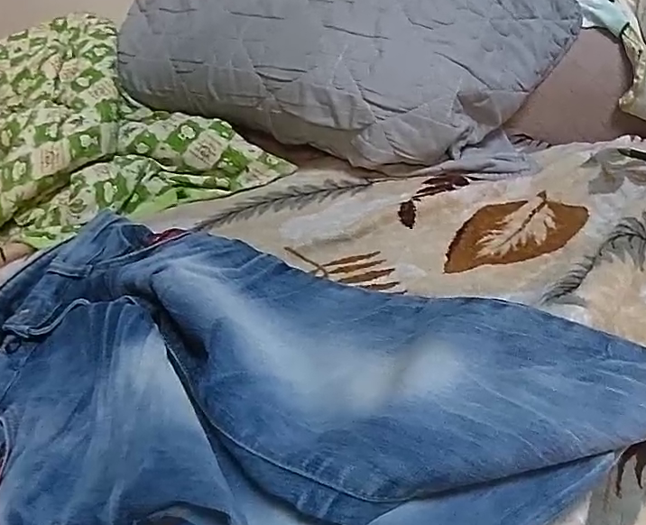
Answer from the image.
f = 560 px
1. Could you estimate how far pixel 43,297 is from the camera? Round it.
About 45 cm.
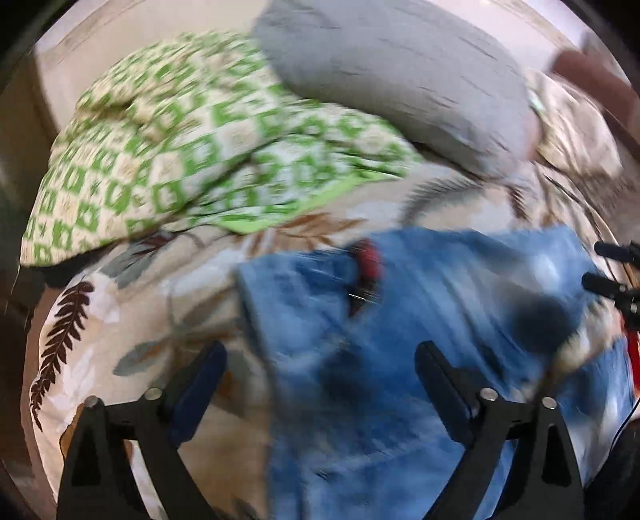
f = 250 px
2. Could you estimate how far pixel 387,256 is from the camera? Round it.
About 21 cm.
